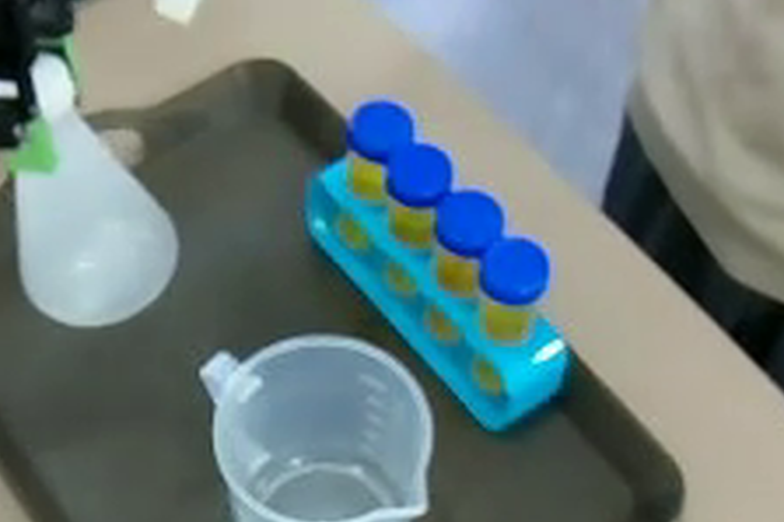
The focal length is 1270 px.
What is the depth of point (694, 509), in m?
0.645
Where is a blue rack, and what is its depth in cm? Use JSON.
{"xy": [505, 380], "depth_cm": 62.4}
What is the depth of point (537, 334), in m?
0.630
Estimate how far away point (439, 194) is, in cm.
60.6
